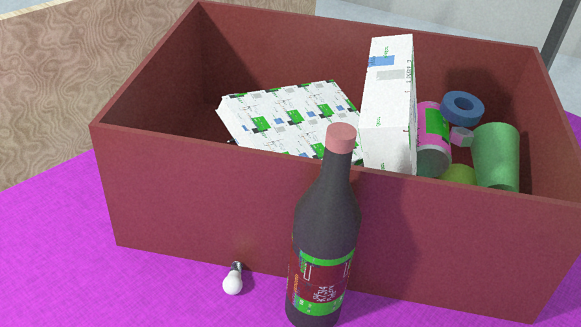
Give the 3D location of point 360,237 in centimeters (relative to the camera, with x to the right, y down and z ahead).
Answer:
(9.0, 9.5, 64.4)

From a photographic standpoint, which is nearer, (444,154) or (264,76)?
(444,154)

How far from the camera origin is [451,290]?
677 mm

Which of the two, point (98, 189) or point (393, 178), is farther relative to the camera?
point (98, 189)

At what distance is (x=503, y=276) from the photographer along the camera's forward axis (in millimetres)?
642

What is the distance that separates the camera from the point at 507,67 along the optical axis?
2.877ft

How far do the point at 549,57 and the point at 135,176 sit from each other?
2156mm

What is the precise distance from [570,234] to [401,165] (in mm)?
206

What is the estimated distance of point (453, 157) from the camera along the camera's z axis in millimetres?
959

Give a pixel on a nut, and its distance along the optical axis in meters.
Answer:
(461, 136), 0.752 meters

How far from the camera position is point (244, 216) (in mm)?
658

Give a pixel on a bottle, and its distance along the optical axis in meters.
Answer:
(324,236), 0.540 meters

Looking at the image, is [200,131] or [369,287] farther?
[200,131]

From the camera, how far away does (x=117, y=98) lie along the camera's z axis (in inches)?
25.74

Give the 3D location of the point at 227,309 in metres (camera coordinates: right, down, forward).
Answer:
(-0.084, 0.196, 0.678)

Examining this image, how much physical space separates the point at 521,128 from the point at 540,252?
0.296 meters

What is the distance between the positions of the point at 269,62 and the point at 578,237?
23.43 inches

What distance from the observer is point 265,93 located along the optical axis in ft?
2.481

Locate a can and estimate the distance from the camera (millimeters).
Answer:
(432, 141), 750 millimeters

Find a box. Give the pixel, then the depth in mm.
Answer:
(390,106), 595 mm

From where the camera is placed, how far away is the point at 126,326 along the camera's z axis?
0.649m
